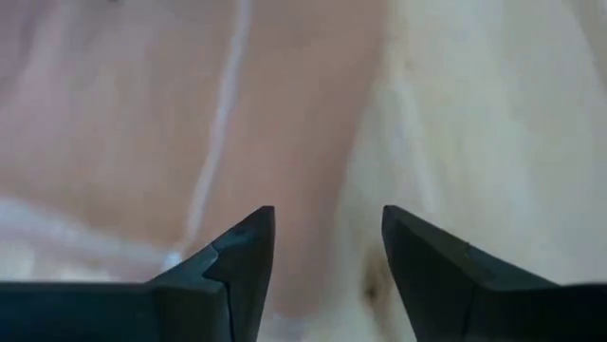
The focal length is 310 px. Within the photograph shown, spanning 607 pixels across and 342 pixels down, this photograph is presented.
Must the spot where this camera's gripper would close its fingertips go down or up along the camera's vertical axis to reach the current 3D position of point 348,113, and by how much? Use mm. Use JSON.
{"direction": "up", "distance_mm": 48}

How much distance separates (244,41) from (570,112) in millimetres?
170

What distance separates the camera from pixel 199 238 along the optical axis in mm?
155

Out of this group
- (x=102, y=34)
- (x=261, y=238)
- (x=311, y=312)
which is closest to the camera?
(x=261, y=238)

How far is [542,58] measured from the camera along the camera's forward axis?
15.2 centimetres

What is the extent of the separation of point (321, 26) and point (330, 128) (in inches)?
2.33

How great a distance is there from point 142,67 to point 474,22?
0.603 ft

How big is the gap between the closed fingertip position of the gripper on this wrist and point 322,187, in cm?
4.5

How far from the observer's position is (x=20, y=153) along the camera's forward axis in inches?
6.85

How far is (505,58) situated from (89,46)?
0.233 meters

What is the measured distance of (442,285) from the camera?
7.1 centimetres

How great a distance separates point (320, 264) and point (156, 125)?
114 mm

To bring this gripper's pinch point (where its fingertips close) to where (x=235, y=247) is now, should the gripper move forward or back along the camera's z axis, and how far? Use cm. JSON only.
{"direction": "back", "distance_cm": 3.7}

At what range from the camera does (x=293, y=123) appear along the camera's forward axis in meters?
0.160

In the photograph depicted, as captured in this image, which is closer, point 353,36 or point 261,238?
point 261,238

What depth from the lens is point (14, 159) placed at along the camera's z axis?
17.4 cm

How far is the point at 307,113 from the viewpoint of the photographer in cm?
16.0

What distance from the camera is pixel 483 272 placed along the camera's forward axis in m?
0.062

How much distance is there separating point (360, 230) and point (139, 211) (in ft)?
0.375

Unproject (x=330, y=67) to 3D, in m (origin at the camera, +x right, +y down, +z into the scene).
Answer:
(0.015, -0.055, 0.163)

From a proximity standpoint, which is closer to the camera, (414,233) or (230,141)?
(414,233)

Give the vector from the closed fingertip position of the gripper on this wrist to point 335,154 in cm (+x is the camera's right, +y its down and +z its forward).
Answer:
(0.6, -2.7, 4.6)

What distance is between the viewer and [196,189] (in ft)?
0.523

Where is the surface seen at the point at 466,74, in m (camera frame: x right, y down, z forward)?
(0.083, -0.049, 0.155)

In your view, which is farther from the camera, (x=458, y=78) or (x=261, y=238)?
(x=458, y=78)

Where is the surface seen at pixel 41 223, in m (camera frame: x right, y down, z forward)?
(-0.142, 0.028, 0.165)

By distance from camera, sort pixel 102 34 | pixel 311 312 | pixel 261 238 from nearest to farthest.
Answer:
pixel 261 238, pixel 311 312, pixel 102 34
